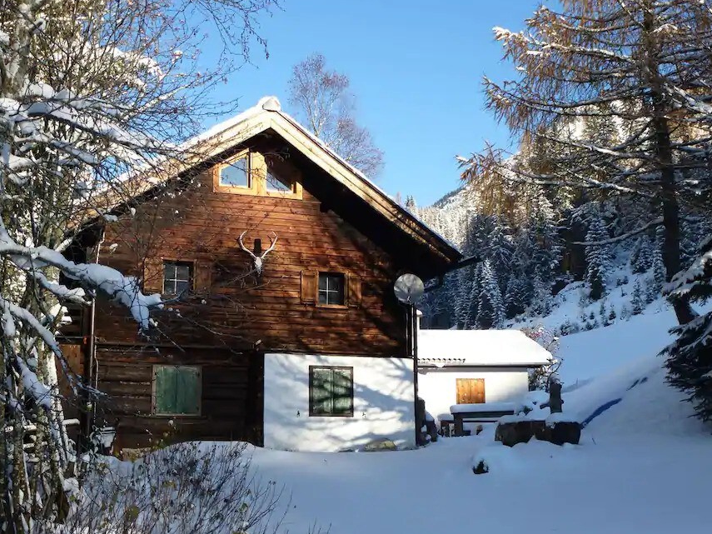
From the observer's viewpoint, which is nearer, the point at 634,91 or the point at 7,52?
the point at 7,52

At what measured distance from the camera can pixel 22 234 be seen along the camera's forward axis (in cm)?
790

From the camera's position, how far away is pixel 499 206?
16043 millimetres

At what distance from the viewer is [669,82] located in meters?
11.0

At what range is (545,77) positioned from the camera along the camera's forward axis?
1586cm

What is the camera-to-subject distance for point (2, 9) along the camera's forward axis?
6.44 meters

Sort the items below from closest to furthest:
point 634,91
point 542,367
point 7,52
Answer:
point 7,52 → point 634,91 → point 542,367

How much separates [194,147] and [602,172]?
32.9ft

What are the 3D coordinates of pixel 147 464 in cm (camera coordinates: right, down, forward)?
(-255, 242, 962)

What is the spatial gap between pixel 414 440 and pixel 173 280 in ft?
20.9

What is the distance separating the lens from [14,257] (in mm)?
6287

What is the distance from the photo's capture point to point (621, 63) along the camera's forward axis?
51.0ft

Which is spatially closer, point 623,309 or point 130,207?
point 130,207

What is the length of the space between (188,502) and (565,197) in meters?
11.3

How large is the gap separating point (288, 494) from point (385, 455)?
4.92 metres

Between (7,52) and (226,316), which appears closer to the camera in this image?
(7,52)

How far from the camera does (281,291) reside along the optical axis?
1728cm

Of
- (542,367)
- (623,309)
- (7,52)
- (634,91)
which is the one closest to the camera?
(7,52)

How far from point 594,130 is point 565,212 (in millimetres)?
49851

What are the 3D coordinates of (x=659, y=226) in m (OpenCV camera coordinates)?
(6.30, -0.84, 16.55)

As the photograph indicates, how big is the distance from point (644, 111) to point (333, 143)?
48.8 feet

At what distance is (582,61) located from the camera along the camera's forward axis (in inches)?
629

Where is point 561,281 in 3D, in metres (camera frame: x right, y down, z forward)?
(17.06, 1.18, 66.04)
